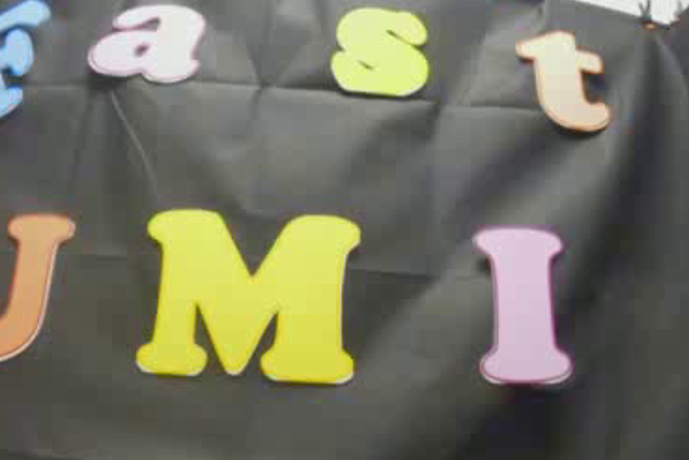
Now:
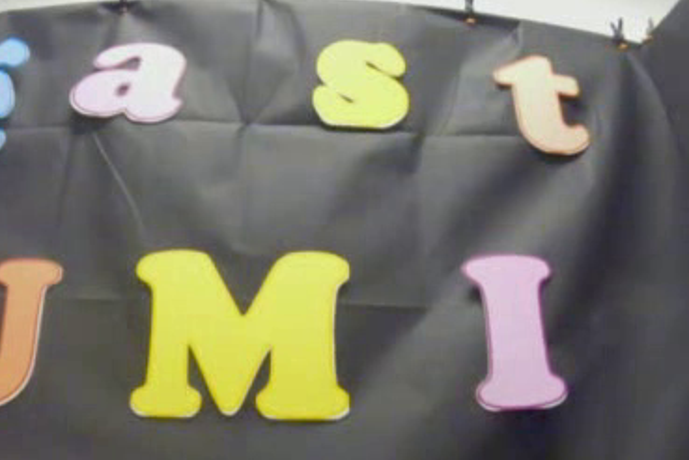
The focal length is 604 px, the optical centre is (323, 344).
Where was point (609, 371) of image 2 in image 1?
[616, 351]
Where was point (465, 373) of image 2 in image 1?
[471, 344]
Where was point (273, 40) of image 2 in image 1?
[294, 5]
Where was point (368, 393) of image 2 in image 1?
[373, 359]
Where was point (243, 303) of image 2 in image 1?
[253, 265]
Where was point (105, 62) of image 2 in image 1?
[125, 23]
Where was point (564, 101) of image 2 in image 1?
[587, 78]
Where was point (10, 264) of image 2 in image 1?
[23, 219]
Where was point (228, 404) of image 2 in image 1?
[233, 364]
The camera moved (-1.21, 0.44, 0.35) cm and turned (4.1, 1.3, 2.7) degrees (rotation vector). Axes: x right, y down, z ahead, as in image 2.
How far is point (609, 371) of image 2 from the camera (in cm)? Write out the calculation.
In image 1: (616, 351)
Lens distortion: too large to triangulate
Depth by eye ≈ 94.7 cm
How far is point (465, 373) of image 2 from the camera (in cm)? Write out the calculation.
In image 1: (471, 344)
Lens distortion: small
With the camera's turn undone = (471, 344) rotated by (-4.1, -1.3, -2.7) degrees = (458, 381)
Disparity in y = 381 - 373 = 8 px, too small to triangulate
Depth by eye ≈ 92.6 cm
